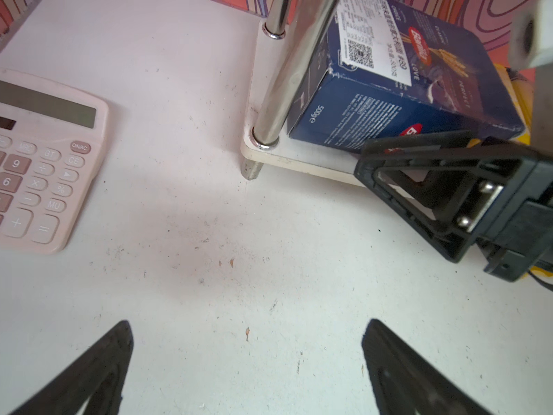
- the pale pink calculator near (16, 158) from fingertips, gripper axes: 20.6 cm left, then 2.7 cm up, then 14.6 cm forward
